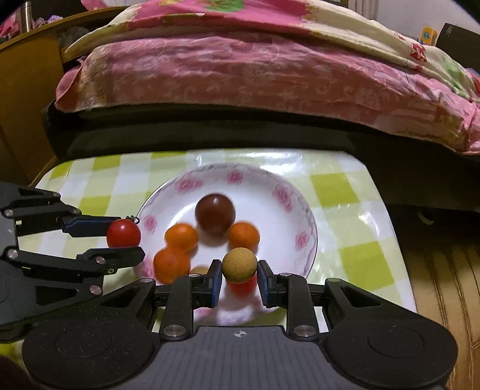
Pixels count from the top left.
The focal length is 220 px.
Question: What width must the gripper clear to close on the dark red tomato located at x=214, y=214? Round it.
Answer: 4 cm.

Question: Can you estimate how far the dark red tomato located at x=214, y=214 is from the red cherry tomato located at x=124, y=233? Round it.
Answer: 9 cm.

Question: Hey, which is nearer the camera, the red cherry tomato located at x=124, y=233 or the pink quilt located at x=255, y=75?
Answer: The red cherry tomato.

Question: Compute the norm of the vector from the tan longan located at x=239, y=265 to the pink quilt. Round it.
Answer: 25 cm.

